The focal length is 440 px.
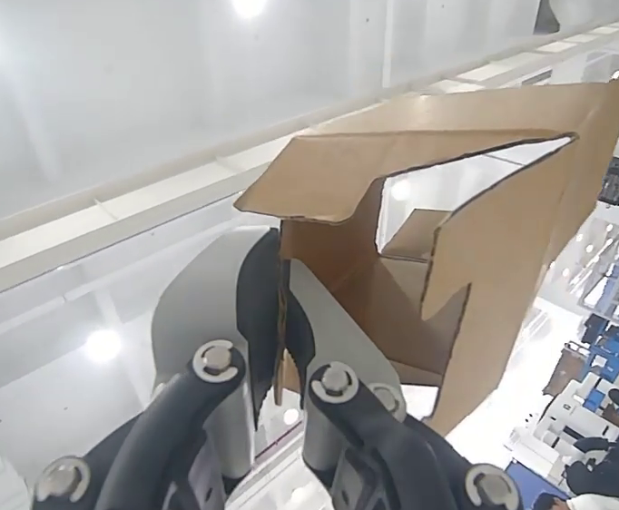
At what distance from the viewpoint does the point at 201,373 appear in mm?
84

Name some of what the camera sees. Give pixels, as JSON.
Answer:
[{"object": "carton", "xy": [478, 222]}]

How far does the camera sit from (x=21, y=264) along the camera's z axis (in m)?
3.981

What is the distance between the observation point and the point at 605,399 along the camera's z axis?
171.95 inches

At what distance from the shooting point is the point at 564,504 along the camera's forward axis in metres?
2.973

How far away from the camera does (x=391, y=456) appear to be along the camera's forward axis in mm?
74

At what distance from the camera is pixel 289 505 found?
7.392 metres

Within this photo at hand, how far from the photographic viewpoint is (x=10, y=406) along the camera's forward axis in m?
4.739

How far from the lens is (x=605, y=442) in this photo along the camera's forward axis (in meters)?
3.770
